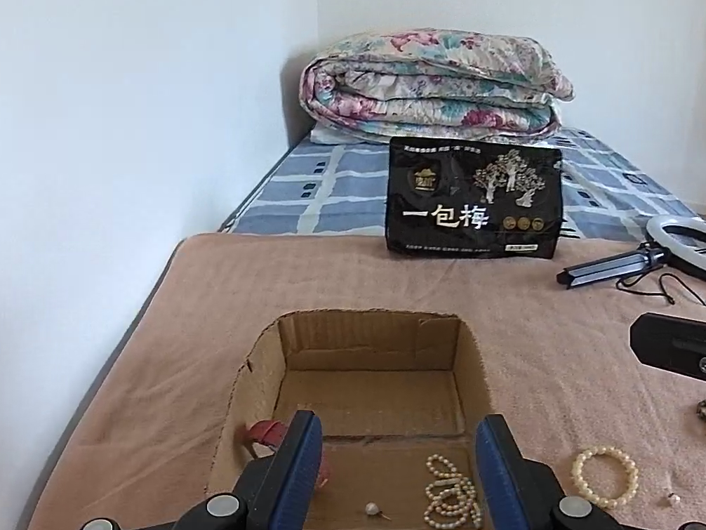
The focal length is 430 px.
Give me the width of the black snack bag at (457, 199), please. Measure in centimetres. 14.9
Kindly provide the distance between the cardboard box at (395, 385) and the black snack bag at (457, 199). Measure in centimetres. 27.4
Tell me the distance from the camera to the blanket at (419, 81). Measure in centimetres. 102.1
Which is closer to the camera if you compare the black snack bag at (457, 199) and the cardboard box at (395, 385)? cardboard box
